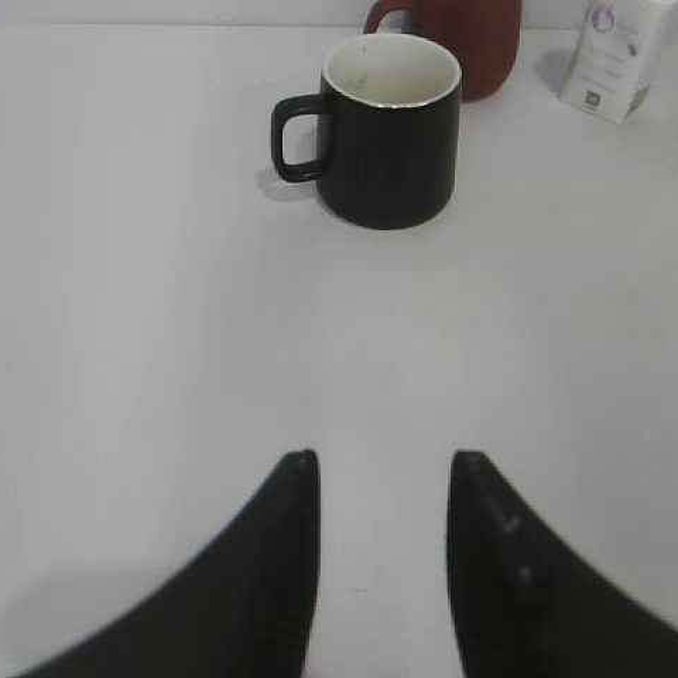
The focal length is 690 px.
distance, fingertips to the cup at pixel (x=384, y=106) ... 29.2 centimetres
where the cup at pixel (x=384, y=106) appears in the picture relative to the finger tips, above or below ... above
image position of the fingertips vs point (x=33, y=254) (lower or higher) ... lower
